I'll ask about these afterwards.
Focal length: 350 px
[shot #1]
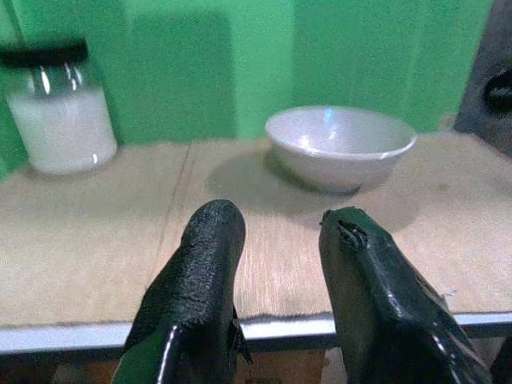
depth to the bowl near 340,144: 44.3 centimeters.
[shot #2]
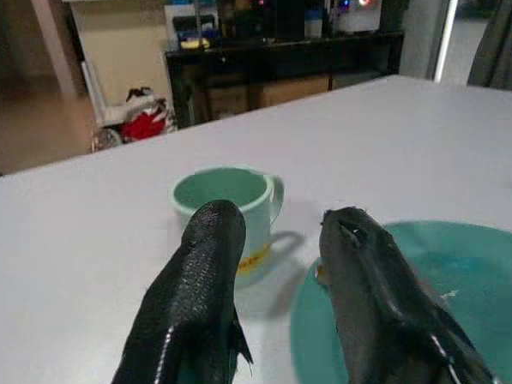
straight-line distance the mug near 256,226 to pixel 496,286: 18.1 centimeters.
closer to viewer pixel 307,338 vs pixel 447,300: Pixel 307,338.
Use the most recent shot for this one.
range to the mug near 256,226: 26.9 centimeters.
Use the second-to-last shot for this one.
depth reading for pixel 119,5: 43.4 centimeters.
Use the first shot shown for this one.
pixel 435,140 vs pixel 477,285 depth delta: 23.6 centimeters.
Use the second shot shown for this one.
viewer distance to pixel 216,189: 31.2 centimeters.
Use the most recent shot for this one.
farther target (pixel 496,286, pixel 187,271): Pixel 496,286.
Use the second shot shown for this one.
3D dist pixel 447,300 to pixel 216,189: 20.1 centimeters.
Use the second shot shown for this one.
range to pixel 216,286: 6.5 centimeters.
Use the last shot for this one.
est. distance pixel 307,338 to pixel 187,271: 16.5 centimeters.
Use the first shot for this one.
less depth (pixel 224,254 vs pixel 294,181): Pixel 224,254.
